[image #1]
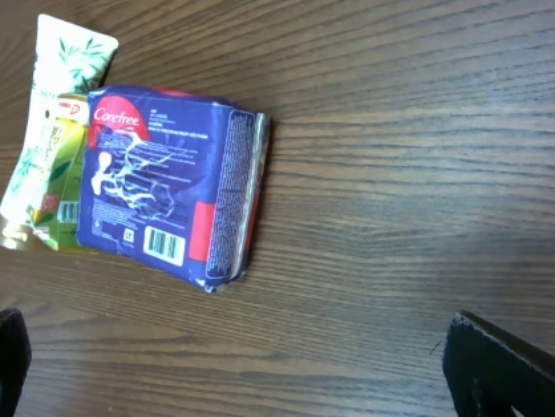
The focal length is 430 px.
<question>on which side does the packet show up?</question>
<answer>left</answer>
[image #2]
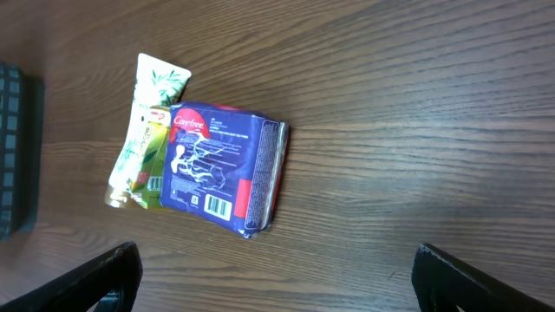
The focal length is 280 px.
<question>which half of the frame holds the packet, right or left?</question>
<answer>left</answer>
